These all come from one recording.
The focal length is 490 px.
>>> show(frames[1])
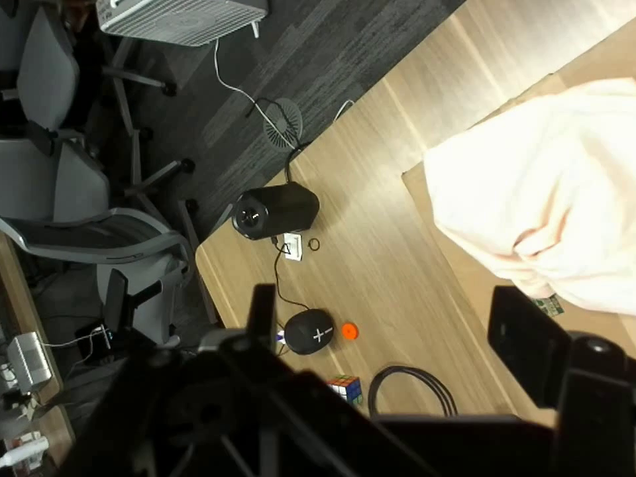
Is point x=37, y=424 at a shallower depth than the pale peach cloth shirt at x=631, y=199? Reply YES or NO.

NO.

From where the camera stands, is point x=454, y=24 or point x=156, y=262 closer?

Point x=454, y=24.

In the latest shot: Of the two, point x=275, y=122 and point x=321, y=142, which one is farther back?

Point x=275, y=122.

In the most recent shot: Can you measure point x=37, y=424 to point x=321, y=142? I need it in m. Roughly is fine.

About 2.4 m.

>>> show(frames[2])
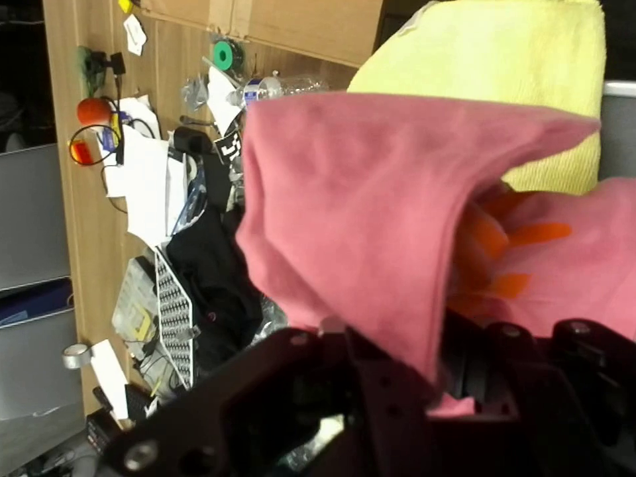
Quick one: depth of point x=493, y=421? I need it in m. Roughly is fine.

About 0.1 m.

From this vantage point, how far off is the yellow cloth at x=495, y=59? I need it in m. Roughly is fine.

About 0.3 m.

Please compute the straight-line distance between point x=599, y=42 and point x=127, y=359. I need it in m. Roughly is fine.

About 1.6 m.

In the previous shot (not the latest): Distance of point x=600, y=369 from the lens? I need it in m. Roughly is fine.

About 0.1 m.

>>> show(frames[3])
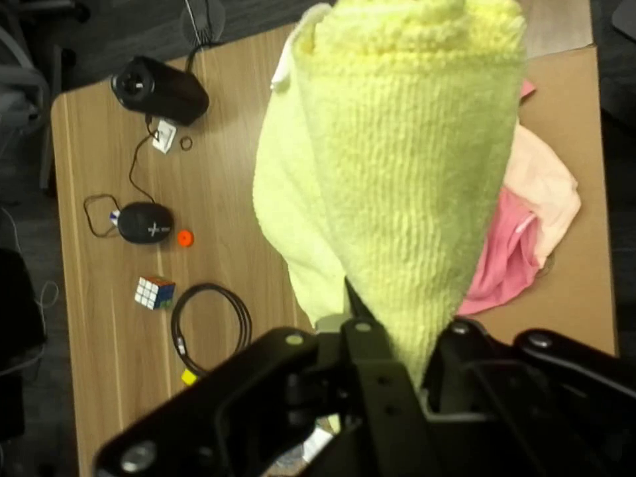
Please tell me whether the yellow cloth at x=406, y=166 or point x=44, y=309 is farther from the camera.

Point x=44, y=309.

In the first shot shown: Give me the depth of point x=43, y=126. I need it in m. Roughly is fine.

About 2.2 m.

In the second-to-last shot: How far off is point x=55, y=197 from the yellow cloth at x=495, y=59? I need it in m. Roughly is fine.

About 1.6 m.

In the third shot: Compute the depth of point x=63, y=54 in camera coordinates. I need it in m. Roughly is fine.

About 2.2 m.

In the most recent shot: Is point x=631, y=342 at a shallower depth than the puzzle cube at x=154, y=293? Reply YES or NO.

NO.

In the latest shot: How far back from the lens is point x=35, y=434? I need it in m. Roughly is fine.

About 2.5 m.

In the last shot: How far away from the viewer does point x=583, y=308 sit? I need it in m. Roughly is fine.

About 0.5 m.

